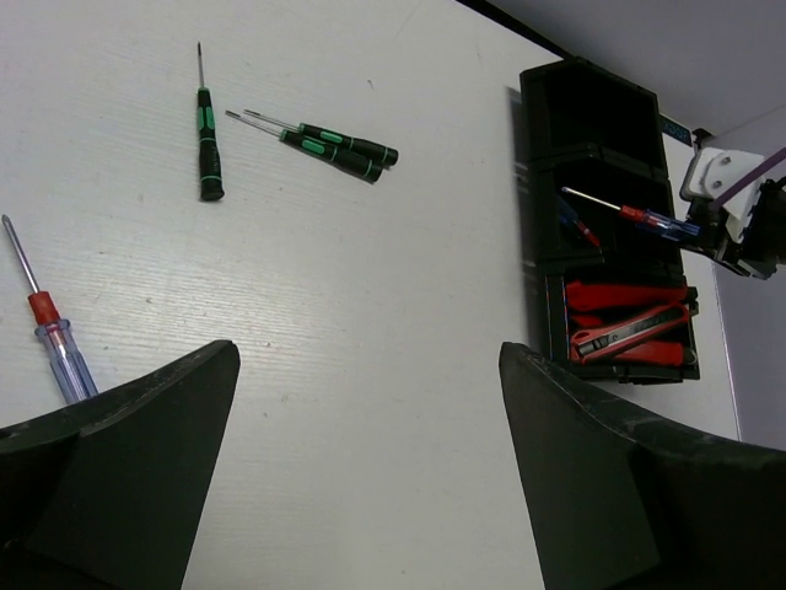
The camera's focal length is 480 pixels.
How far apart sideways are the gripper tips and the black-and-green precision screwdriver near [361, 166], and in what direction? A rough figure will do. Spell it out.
left: eighteen millimetres

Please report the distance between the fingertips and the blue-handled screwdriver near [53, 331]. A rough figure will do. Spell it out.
two hundred sixty-four millimetres

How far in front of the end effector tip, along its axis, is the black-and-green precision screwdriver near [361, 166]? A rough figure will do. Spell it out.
three hundred two millimetres

